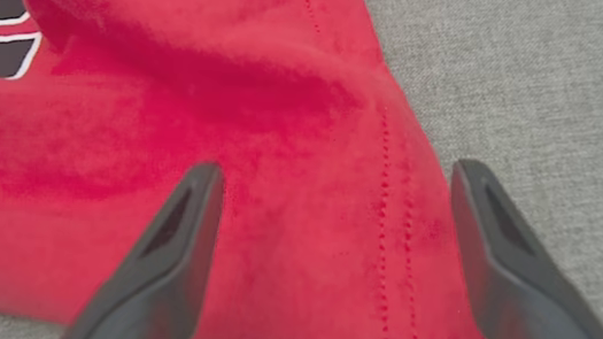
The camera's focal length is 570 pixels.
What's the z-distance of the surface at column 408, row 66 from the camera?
15.7 cm.

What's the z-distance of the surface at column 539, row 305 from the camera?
7.2 cm.

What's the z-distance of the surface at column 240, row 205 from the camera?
14.1 cm.

